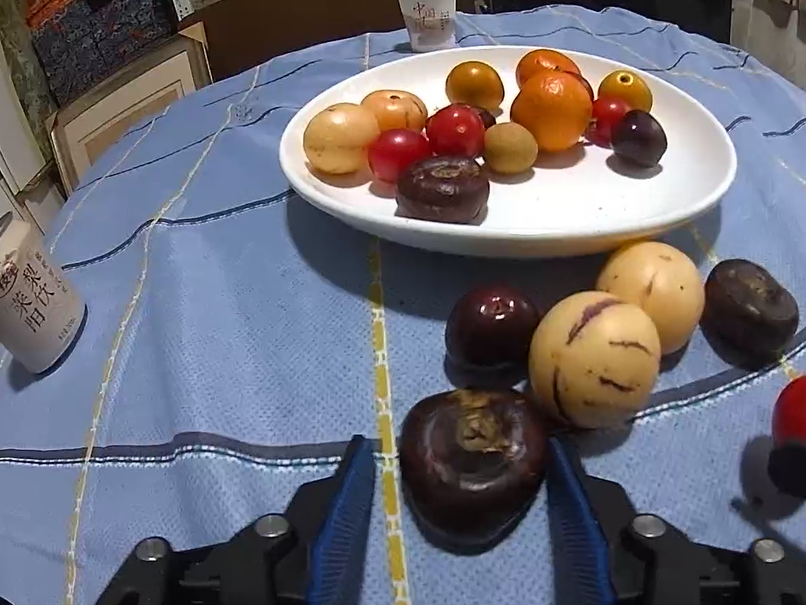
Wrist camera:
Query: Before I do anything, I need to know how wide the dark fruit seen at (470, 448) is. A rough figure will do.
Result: 4 centimetres
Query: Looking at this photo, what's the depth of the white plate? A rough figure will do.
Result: 19 centimetres
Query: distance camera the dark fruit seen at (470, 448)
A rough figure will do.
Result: 11 centimetres
